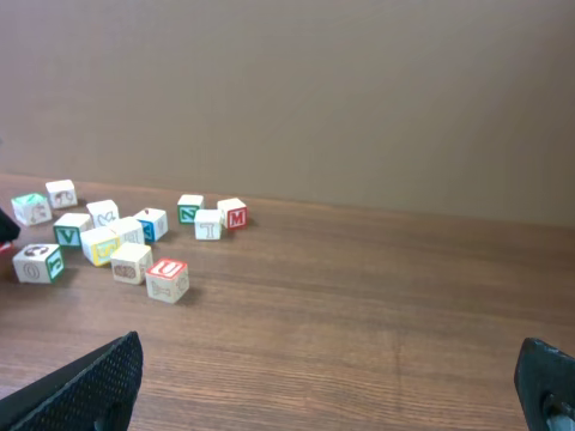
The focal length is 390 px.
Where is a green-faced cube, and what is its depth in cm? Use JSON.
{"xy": [73, 223], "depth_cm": 45.2}
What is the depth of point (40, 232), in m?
0.48
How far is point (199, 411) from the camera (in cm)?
28.3
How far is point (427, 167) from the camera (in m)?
0.61
